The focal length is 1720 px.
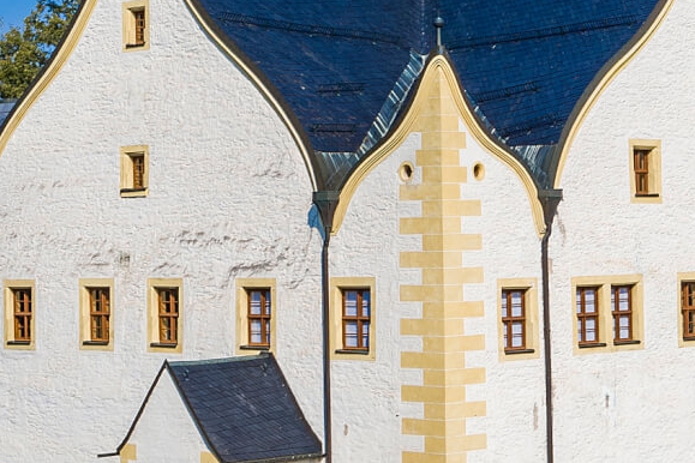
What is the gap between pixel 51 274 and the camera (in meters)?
33.6

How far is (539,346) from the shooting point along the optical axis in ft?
94.2

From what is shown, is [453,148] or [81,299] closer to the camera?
[453,148]

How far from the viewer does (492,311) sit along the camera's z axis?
91.8ft

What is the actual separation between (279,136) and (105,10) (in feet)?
17.1

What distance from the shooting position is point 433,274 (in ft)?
90.1

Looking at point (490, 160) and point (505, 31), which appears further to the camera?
point (505, 31)

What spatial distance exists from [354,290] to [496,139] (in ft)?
11.4

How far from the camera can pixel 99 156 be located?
108 ft

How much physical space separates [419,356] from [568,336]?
3032mm

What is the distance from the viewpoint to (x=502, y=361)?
28.2 m

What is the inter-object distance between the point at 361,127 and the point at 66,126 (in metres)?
6.33

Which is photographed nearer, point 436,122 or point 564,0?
point 436,122

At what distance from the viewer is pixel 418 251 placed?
2767cm

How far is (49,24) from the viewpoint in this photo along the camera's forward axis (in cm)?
5806

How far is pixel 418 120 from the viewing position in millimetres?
27675

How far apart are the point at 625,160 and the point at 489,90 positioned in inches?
129

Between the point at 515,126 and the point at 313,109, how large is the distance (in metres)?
3.63

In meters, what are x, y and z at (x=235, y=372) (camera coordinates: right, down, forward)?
(-1.90, 2.41, 29.46)

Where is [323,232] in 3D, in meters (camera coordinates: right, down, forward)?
(-0.40, 0.01, 29.05)

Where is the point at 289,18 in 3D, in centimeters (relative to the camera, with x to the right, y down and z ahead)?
(-107, -397, 3232)
